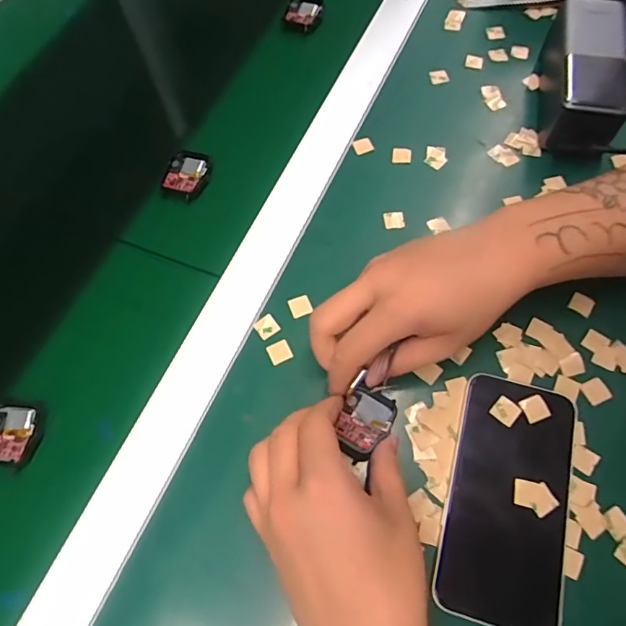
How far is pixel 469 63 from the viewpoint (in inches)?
18.52

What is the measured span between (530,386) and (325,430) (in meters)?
0.155

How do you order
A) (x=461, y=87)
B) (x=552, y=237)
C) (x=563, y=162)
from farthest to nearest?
(x=461, y=87)
(x=563, y=162)
(x=552, y=237)

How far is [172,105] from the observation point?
0.927 m

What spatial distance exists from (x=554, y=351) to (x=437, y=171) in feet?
0.582

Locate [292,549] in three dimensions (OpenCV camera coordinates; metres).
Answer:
(-0.010, 0.118, 0.242)

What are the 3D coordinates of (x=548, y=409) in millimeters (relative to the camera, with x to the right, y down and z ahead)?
(155, 63, 320)

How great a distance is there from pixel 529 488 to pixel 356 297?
0.523 feet

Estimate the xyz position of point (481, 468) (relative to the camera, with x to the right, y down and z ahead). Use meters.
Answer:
(0.107, 0.099, 0.309)

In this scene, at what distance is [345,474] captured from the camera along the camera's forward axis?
0.248m

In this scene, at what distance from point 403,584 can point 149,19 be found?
889 millimetres

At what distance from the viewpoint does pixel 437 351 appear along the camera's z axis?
1.018ft

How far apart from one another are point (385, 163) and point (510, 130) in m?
0.118

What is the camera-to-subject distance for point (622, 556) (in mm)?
291

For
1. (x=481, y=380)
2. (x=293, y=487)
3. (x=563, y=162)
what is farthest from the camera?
(x=563, y=162)

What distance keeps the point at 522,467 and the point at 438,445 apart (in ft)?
0.171

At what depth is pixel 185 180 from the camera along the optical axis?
419mm

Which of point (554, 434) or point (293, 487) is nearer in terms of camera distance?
point (293, 487)

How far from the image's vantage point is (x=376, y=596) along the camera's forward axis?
228 mm

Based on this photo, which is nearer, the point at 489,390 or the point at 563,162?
the point at 489,390

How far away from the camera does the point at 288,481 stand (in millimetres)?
250

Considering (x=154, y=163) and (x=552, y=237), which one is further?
(x=154, y=163)

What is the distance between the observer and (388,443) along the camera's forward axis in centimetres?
30.4
